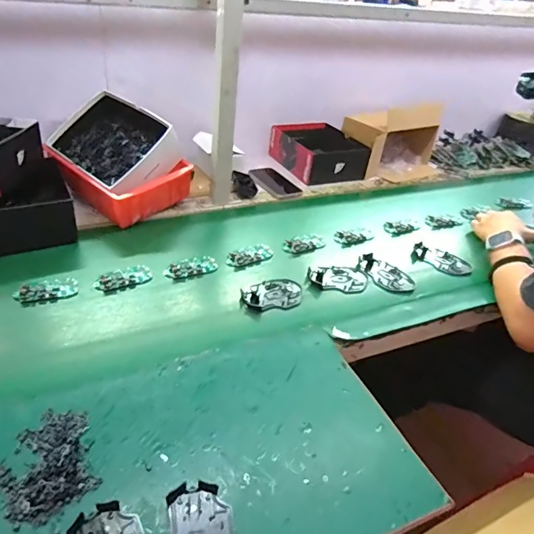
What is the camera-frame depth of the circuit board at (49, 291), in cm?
71.7
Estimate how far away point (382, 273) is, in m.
0.835
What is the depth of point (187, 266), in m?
0.798
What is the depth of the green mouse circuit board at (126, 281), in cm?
76.3
